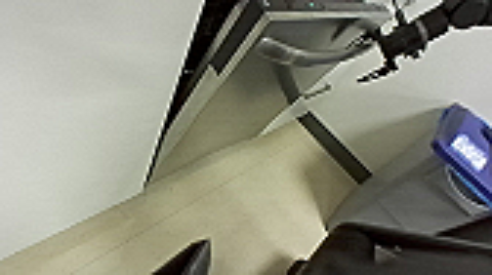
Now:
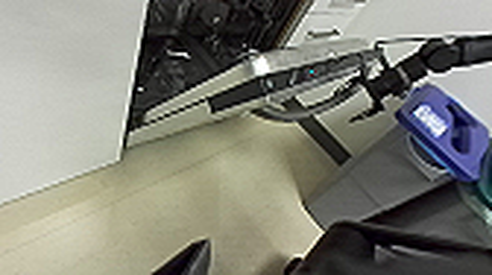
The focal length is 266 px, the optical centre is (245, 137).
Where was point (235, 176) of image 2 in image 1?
[253, 197]
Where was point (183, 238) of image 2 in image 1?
hidden
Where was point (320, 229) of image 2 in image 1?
hidden
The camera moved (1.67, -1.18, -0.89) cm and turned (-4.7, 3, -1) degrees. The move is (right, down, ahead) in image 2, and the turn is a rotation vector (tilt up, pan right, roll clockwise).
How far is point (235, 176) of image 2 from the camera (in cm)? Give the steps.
Match in image 1: (253, 197)
Lens distortion: small
Without the rotation = (253, 197) rotated by (4.7, -3, 1) degrees = (238, 174)
Parallax in x = 238 − 235 = 3 px, too small to triangulate
Depth ≈ 126.1 cm
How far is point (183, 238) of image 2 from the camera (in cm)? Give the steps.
Match in image 1: hidden, so can't triangulate
Depth ≈ 97.8 cm
